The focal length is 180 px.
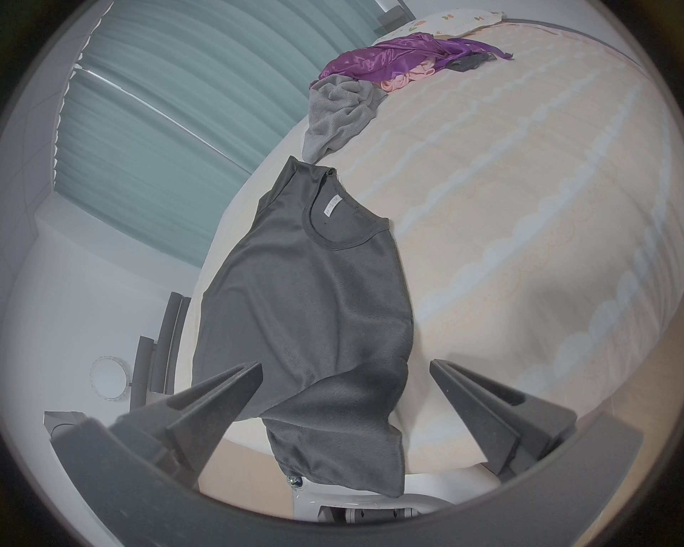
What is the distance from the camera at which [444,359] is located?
0.103m

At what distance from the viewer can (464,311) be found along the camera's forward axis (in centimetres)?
10.5

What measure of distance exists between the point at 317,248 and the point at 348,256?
55 mm

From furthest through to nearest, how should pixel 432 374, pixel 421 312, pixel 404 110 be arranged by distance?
pixel 404 110, pixel 421 312, pixel 432 374

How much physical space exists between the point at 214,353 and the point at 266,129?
5.137 feet

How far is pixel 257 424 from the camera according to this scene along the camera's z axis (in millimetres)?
183

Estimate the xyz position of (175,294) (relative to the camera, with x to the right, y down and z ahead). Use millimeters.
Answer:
(-2047, 256, 1794)

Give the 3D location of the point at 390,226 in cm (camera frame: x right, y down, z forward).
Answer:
(4.7, -4.6, 17.3)

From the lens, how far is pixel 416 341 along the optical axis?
119 millimetres

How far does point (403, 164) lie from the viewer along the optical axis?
0.627ft

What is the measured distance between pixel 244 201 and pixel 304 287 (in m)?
0.807

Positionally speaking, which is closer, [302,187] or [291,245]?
[291,245]

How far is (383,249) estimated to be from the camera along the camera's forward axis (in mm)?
164

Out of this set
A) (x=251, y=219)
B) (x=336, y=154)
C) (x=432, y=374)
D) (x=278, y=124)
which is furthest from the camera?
(x=278, y=124)

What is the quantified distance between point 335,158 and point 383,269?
0.877 feet

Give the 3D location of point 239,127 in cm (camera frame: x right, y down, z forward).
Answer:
(-79.4, -114.1, 109.0)

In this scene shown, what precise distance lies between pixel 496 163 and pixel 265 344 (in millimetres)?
321

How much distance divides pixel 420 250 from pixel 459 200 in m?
0.055

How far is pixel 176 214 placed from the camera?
153.8 cm

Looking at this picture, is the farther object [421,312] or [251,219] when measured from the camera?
[251,219]

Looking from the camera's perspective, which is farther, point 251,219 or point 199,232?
point 199,232

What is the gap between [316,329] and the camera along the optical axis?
0.178 meters

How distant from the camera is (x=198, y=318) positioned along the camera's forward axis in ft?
1.839
